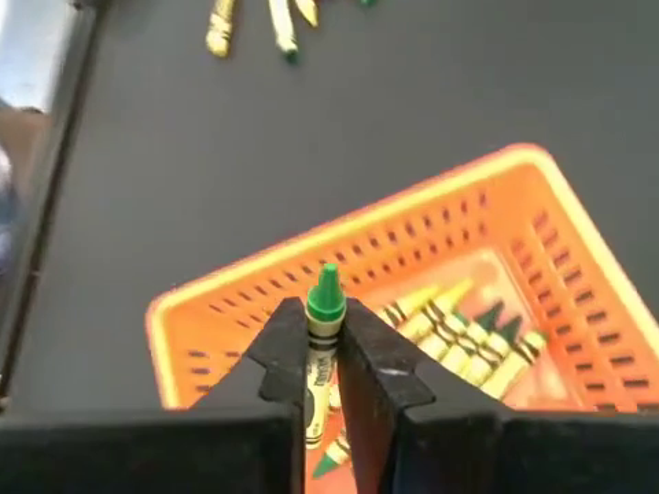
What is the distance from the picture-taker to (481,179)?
0.155 m

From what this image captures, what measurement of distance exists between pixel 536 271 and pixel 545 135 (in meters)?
0.071

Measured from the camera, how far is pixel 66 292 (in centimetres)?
25.5

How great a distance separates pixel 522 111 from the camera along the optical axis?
0.217 metres

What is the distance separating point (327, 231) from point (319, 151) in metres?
0.089

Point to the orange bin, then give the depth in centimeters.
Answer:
(492, 185), 16.0 centimeters

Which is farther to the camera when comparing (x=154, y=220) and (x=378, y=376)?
(x=154, y=220)

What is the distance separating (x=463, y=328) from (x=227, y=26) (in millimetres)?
226

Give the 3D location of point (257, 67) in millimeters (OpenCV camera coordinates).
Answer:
(-44, -108, 265)

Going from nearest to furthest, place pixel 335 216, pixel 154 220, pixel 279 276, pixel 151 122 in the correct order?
pixel 279 276 < pixel 335 216 < pixel 154 220 < pixel 151 122

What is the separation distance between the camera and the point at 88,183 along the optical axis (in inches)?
10.85

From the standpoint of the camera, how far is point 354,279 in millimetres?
198

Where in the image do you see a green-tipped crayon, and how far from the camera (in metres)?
[324, 309], 0.090 metres

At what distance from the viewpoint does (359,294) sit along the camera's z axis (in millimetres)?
211

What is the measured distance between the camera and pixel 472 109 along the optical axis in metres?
0.223

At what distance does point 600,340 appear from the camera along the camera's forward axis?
0.153 metres

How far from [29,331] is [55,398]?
0.048 meters

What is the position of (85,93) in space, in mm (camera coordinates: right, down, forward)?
(-174, -109, 299)

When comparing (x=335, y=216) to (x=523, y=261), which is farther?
(x=335, y=216)
